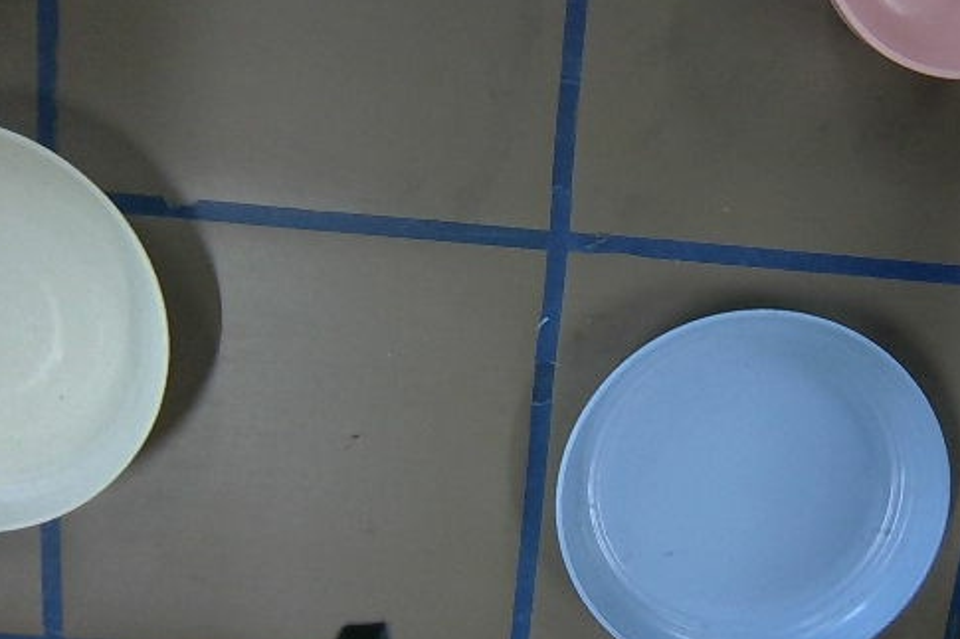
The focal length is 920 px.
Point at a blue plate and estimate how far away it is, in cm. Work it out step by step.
Pixel: (755, 477)
Opposite edges: (557, 496), (949, 496)
Span in pixels = 949 - 557 = 392 px
True span ≈ 20.1 cm
Depth = focal length * true span / span in pixels = 920 * 20.1 / 392 = 47.2 cm
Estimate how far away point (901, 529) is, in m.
0.486
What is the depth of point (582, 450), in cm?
46.9
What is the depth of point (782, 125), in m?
0.452
